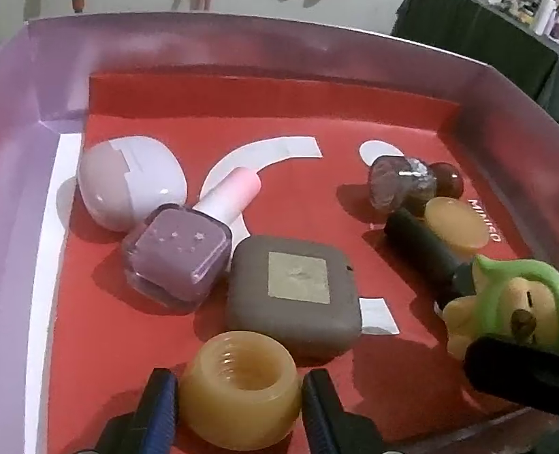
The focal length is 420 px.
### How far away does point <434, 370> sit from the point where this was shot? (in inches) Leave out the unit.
5.7

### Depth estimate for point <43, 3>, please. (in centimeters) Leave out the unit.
89.9

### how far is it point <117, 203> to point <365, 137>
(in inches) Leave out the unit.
6.1

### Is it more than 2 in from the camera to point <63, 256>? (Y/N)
Y

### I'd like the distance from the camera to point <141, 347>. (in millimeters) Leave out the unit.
127

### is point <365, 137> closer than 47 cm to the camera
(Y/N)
Y

